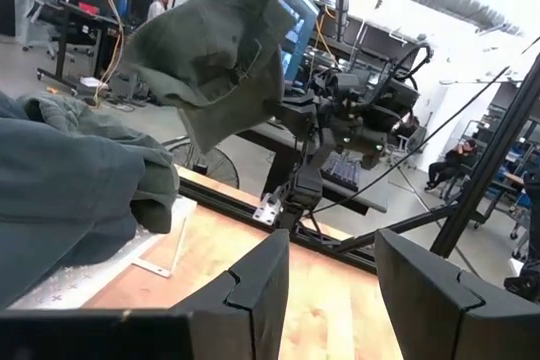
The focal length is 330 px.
> Give the distance from the end effector fingertips to the held hat at [213, 60].
0.33 m
> What left/right and up/down correction puts the stand at [66, 289] dead ahead of the jaws?
Left: 0.20 m, down: 0.11 m
> Tell me how much farther the gripper must advance to line up with the stand at [66, 289].
0.12 m
